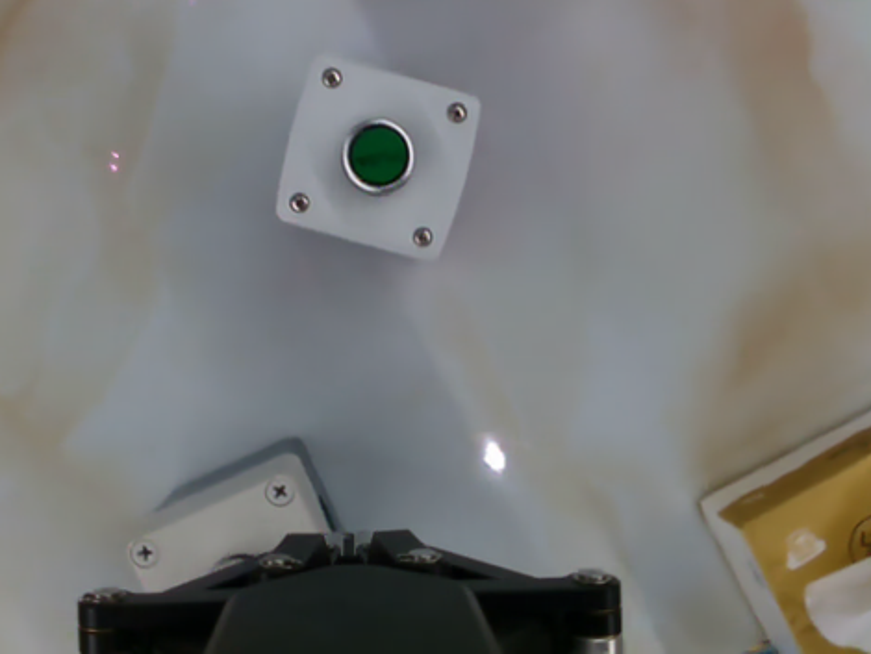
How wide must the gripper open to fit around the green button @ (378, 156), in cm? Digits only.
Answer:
2.6
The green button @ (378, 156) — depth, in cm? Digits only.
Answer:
33.2
